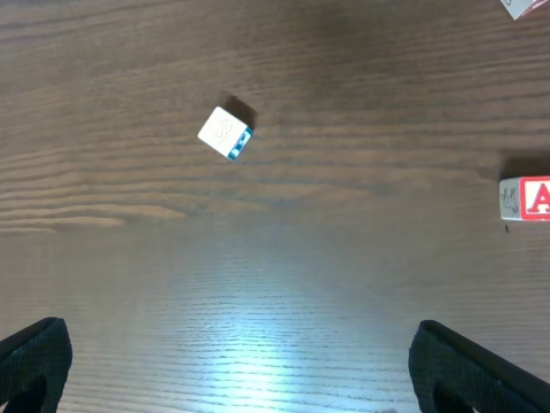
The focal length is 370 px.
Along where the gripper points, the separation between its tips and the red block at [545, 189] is sixteen centimetres.
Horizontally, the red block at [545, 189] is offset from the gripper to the right.
